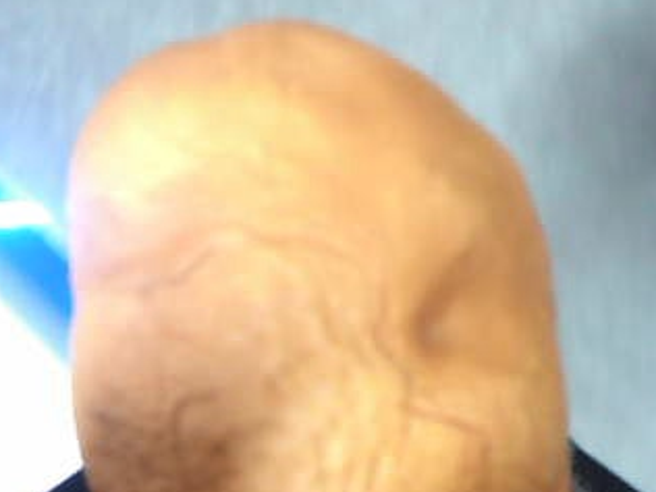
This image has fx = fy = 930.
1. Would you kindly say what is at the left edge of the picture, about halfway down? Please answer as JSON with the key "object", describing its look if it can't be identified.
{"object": "unidentified bright white and blue area"}
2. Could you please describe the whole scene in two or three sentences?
A large, rounded, tan form that looks like skin, with creases and a darker patch near the bottom, fills most of this blurry close-up. Behind it is a plain grey-blue background, with a bright white and blue area at the left edge. Small dark areas show in the bottom corners.
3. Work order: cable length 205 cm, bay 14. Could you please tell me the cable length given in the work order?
205 cm
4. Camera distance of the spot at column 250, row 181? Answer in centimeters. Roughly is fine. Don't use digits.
Eight centimetres
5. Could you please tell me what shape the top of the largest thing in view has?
Its top is rounded, like an uneven dome.
